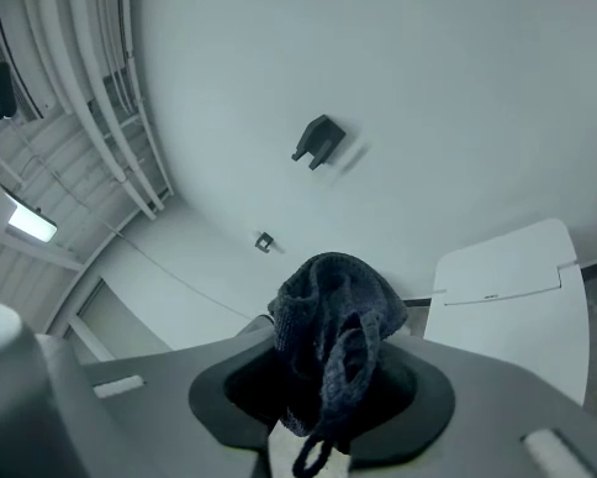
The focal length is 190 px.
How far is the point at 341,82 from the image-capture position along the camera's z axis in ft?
1.402

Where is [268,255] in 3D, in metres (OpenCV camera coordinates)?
(-0.330, 0.175, 2.022)

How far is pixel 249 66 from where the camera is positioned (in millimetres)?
528

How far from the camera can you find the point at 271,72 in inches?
20.07

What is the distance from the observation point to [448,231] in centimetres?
56.1

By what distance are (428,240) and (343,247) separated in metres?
0.499

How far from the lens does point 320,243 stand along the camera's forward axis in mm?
1196

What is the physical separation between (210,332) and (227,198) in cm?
178.4

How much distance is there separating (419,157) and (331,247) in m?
0.770

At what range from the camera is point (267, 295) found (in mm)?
2557

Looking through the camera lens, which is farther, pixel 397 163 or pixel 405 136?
pixel 397 163

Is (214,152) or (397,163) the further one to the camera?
(214,152)

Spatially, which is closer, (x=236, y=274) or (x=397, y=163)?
(x=397, y=163)

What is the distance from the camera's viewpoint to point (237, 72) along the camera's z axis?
57.2 cm

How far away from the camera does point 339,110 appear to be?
0.499 metres

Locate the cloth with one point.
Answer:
[336, 305]

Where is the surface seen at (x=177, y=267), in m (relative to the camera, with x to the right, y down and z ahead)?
(-1.642, 0.384, 2.313)

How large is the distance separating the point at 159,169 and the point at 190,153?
1490 millimetres
